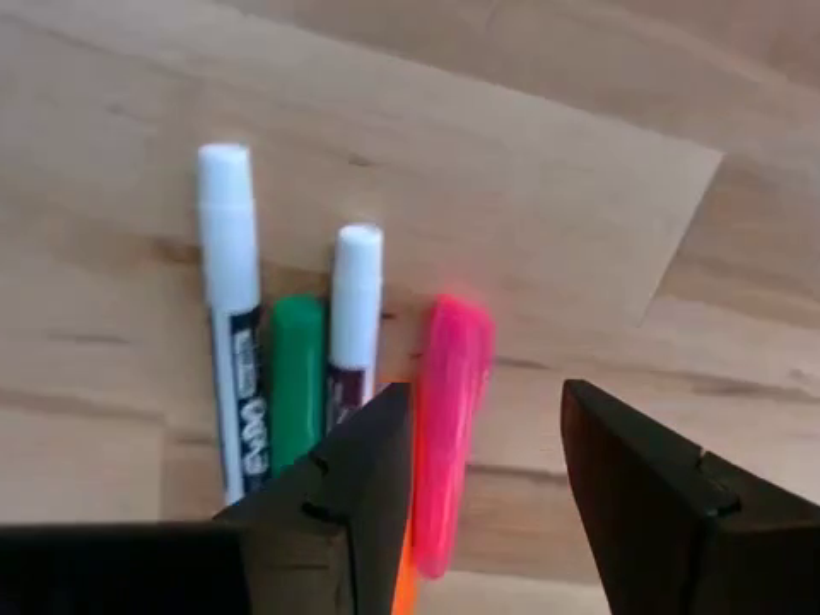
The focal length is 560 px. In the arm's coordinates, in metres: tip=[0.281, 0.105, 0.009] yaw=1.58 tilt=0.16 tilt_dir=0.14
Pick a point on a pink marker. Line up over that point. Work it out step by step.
Pink marker: pixel (451, 402)
Where the gripper would land: (486, 351)
Error right in the picture ≈ -0.007 m
Error up in the picture ≈ -0.012 m
Picture right, in the arm's axes = (cos(yaw), sin(yaw)) = (cos(1.58), sin(1.58)) = (-0.009, 1.000)
Picture up, in the arm's axes = (-sin(yaw), cos(yaw)) = (-1.000, -0.009)
Move = error right * picture right + error up * picture up = -0.007 * (-0.009, 1.000) + (-0.012) * (-1.000, -0.009) = (0.012, -0.007) m
Goal = tip + move = (0.281, 0.105) + (0.012, -0.007) = (0.293, 0.098) m
Distance to move = sqrt(0.012^2 + (-0.007)^2) = 0.014 m
Lined up before the move (within 0.02 m)? 0.014 < 0.02, so yes
